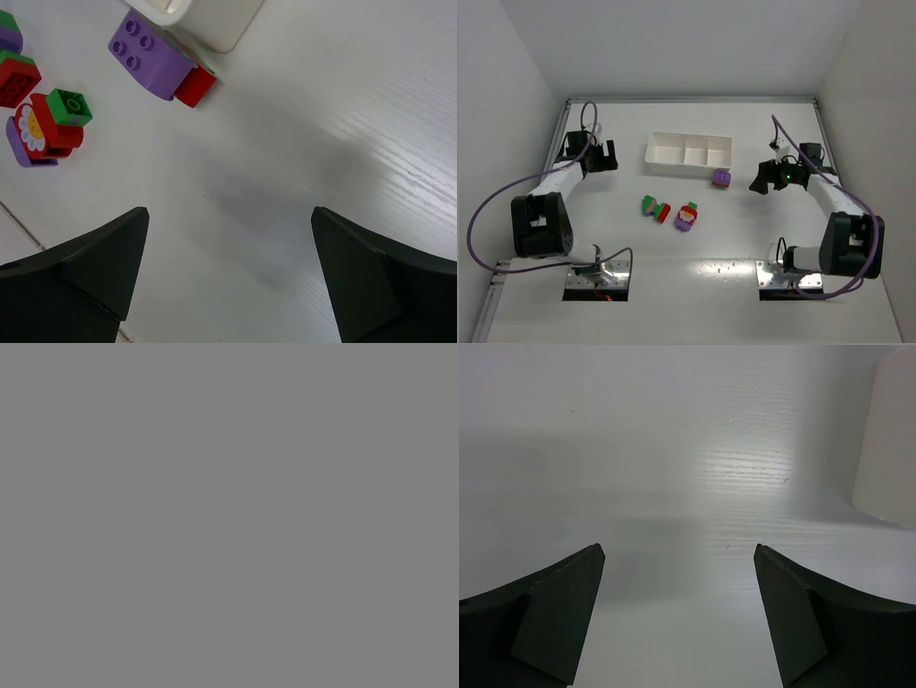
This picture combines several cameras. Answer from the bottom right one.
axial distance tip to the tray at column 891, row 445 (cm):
9
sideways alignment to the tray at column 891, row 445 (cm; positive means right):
15
